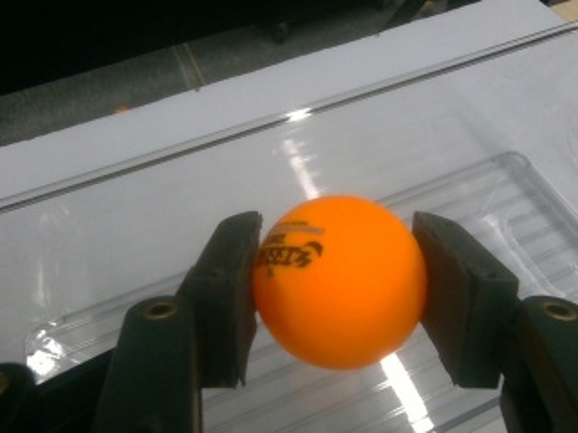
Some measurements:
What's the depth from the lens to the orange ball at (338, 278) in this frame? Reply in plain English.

In camera coordinates, the orange ball at (338, 278) has a depth of 66 millimetres.

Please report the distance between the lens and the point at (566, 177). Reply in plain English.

The depth of the point at (566, 177) is 195 millimetres.

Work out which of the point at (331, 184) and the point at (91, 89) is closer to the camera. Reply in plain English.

Of the point at (331, 184) and the point at (91, 89), the camera is closer to the point at (331, 184).

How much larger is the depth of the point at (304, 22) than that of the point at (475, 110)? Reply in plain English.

The distance from the camera to the point at (304, 22) exceeds that to the point at (475, 110) by 1151 millimetres.

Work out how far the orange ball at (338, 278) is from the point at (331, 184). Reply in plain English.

Measured point to point, the orange ball at (338, 278) and the point at (331, 184) are 136 millimetres apart.

